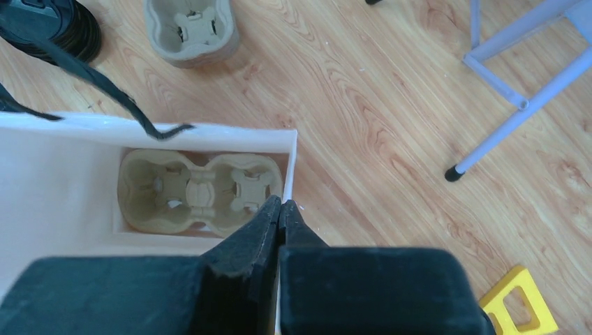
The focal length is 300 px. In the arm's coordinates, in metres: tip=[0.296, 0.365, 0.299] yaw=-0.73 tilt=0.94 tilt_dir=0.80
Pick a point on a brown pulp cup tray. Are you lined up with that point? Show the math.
Brown pulp cup tray: at (199, 192)
Where the gripper would land, going straight down: (281, 191)
Offset right in the picture ~ -0.101 m
Offset up in the picture ~ 0.001 m
Picture right, in the arm's axes = (cos(yaw), sin(yaw)) = (cos(-0.73), sin(-0.73)) = (0.745, -0.667)
Picture up, in the arm's axes = (-sin(yaw), cos(yaw)) = (0.667, 0.745)
Move = offset right * picture right + offset up * picture up = -0.101 * (0.745, -0.667) + 0.001 * (0.667, 0.745) = (-0.075, 0.068) m
Target = tip + move = (0.296, 0.365) + (-0.075, 0.068) = (0.221, 0.433) m
Length of the move = sqrt((-0.075)**2 + 0.068**2) = 0.101 m
Lined up (within 0.02 m)? 0.101 >= 0.02, so no
